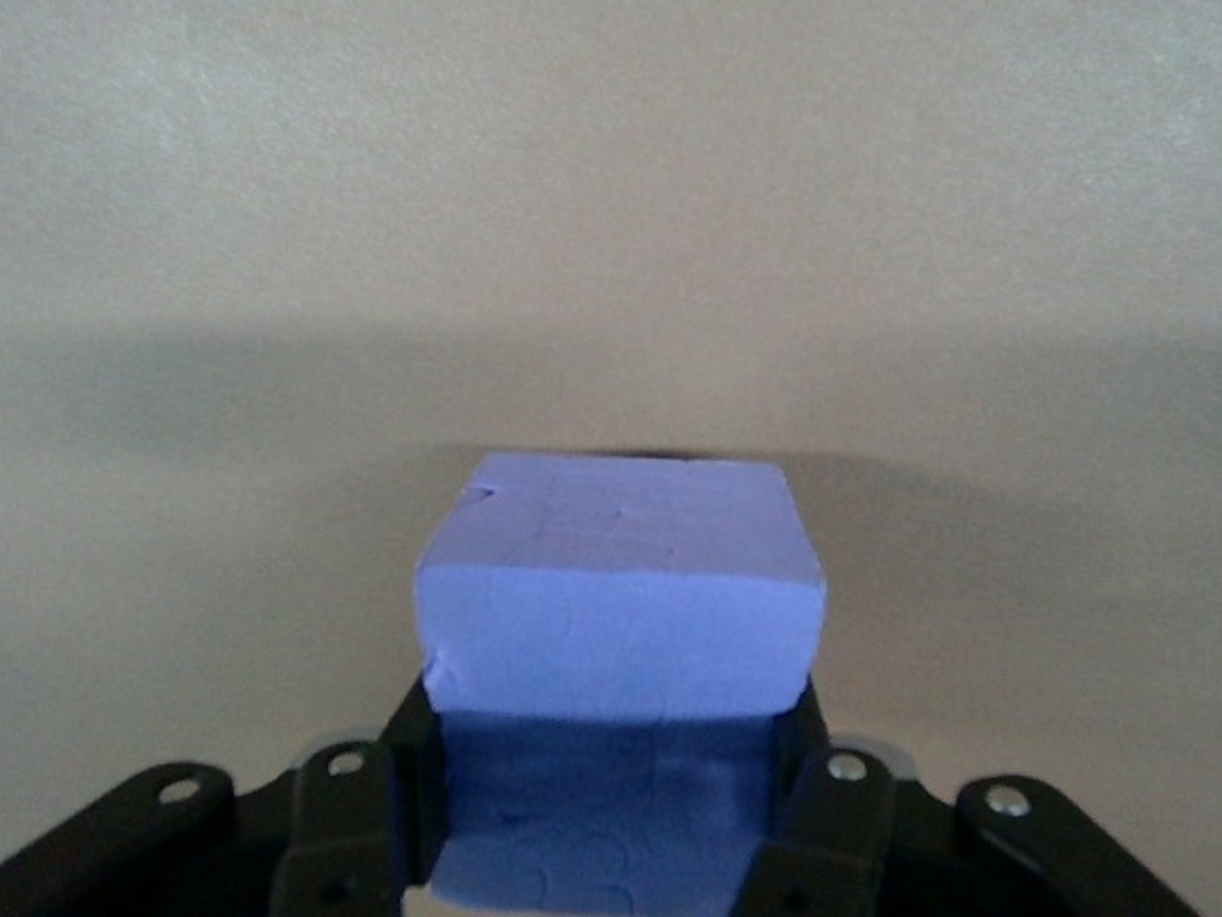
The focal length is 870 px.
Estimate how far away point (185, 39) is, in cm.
20.4
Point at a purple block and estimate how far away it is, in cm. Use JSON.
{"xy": [609, 589], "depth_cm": 12.2}
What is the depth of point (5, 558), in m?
0.23
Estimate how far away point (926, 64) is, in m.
0.20
